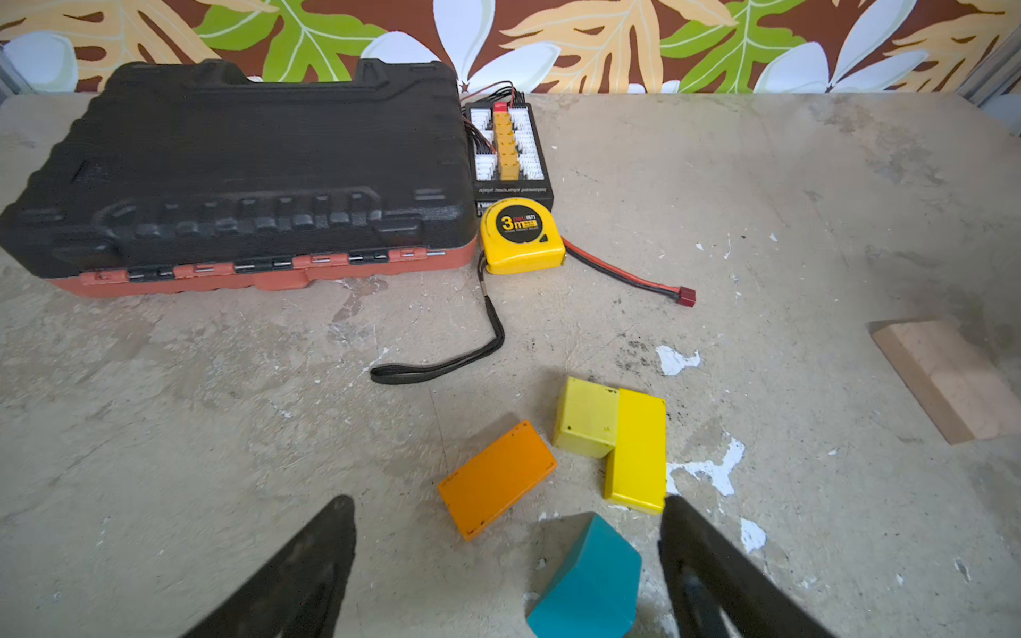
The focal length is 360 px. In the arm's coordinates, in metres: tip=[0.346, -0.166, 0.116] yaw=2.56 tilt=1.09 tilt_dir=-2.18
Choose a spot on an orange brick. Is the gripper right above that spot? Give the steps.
Orange brick: pixel (512, 466)
Going straight down, the gripper lands at: (491, 555)
Offset right in the picture: about 0.010 m
Offset up in the picture: about 0.035 m
Picture right, in the arm's axes = (cos(yaw), sin(yaw)) = (cos(2.56), sin(2.56)) = (-0.836, 0.549)
Picture up, in the arm's axes = (-sin(yaw), cos(yaw)) = (-0.549, -0.836)
Move = offset right * picture right + offset up * picture up = 0.010 * (-0.836, 0.549) + 0.035 * (-0.549, -0.836) = (-0.028, -0.024) m
Target = tip + move = (0.346, -0.166) + (-0.028, -0.024) = (0.318, -0.190) m
Length of the move = sqrt((-0.028)^2 + (-0.024)^2) = 0.037 m
Lined up (within 0.02 m)? 0.037 >= 0.02, so no
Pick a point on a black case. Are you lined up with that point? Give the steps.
Black case: pixel (203, 167)
Going straight down, the gripper lands at: (491, 555)
Offset right in the picture: about -0.188 m
Offset up in the picture: about 0.190 m
Picture right, in the arm's axes = (cos(yaw), sin(yaw)) = (cos(2.56), sin(2.56)) = (-0.836, 0.549)
Picture up, in the arm's axes = (-sin(yaw), cos(yaw)) = (-0.549, -0.836)
Move = offset right * picture right + offset up * picture up = -0.188 * (-0.836, 0.549) + 0.190 * (-0.549, -0.836) = (0.053, -0.262) m
Target = tip + move = (0.346, -0.166) + (0.053, -0.262) = (0.399, -0.428) m
Length of the move = sqrt(0.053^2 + (-0.262)^2) = 0.267 m
Lined up (within 0.02 m)? 0.267 >= 0.02, so no
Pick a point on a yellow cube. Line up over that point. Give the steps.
Yellow cube: pixel (586, 410)
Going straight down, the gripper lands at: (491, 555)
Offset right in the picture: about 0.049 m
Offset up in the picture: about 0.058 m
Picture right, in the arm's axes = (cos(yaw), sin(yaw)) = (cos(2.56), sin(2.56)) = (-0.836, 0.549)
Picture up, in the arm's axes = (-sin(yaw), cos(yaw)) = (-0.549, -0.836)
Move = offset right * picture right + offset up * picture up = 0.049 * (-0.836, 0.549) + 0.058 * (-0.549, -0.836) = (-0.073, -0.022) m
Target = tip + move = (0.346, -0.166) + (-0.073, -0.022) = (0.273, -0.188) m
Length of the move = sqrt((-0.073)^2 + (-0.022)^2) = 0.076 m
Lined up already (within 0.02 m)? 0.076 >= 0.02, so no
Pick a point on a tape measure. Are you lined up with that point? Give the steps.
Tape measure: pixel (522, 244)
Going straight down, the gripper lands at: (491, 555)
Offset right in the picture: about 0.017 m
Offset up in the picture: about 0.172 m
Picture right, in the arm's axes = (cos(yaw), sin(yaw)) = (cos(2.56), sin(2.56)) = (-0.836, 0.549)
Picture up, in the arm's axes = (-sin(yaw), cos(yaw)) = (-0.549, -0.836)
Move = offset right * picture right + offset up * picture up = 0.017 * (-0.836, 0.549) + 0.172 * (-0.549, -0.836) = (-0.109, -0.134) m
Target = tip + move = (0.346, -0.166) + (-0.109, -0.134) = (0.237, -0.300) m
Length of the move = sqrt((-0.109)^2 + (-0.134)^2) = 0.173 m
Lined up (within 0.02 m)? 0.173 >= 0.02, so no
